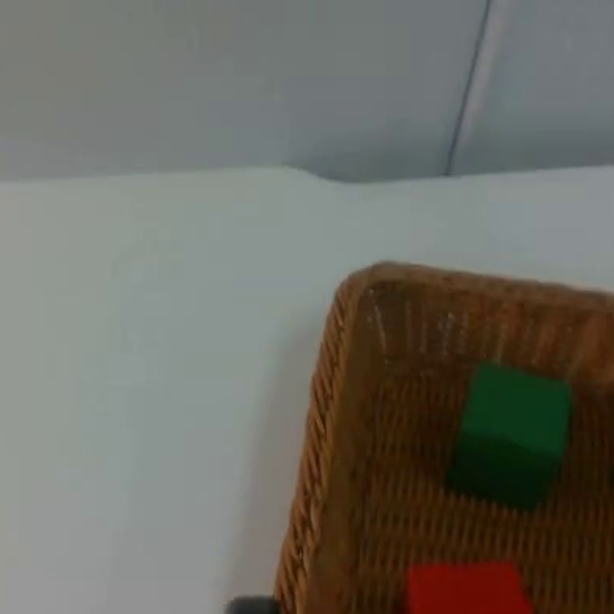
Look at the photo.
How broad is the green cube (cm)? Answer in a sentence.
I'd say 4.8 cm.
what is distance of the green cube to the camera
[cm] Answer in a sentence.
The green cube sits about 47.8 cm away.
